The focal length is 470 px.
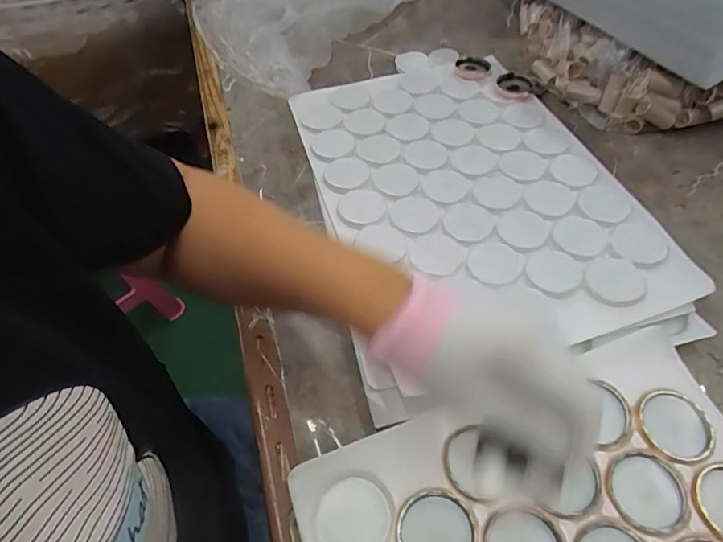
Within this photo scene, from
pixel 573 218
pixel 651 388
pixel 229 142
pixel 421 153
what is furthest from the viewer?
pixel 229 142

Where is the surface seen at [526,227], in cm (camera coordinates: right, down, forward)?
(16.7, -4.4, 47.0)

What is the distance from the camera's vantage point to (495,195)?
497 mm

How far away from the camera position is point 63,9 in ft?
3.941

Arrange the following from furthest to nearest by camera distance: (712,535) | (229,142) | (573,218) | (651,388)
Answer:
(229,142), (573,218), (651,388), (712,535)

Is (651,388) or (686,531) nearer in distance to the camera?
(686,531)

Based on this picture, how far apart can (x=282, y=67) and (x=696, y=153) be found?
1.773 feet

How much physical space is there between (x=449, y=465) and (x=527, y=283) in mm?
185

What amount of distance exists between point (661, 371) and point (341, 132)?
1.374 feet

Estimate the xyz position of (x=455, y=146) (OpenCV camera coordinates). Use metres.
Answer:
(0.112, -0.147, 0.554)

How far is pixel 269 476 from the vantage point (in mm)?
359

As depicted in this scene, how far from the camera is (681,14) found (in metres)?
0.451

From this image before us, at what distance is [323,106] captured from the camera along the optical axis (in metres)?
0.621

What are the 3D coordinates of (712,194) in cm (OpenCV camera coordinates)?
(39.8, -8.7, 51.9)

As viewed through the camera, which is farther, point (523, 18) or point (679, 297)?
point (523, 18)

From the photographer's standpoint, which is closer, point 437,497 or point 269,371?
point 437,497

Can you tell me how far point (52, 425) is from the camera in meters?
0.207

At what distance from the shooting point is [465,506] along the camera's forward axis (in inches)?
12.14

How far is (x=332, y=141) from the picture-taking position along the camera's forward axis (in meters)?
0.567

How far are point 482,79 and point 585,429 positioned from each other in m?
0.527

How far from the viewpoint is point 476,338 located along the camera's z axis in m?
0.249

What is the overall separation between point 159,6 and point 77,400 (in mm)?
1346

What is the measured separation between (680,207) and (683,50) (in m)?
0.169
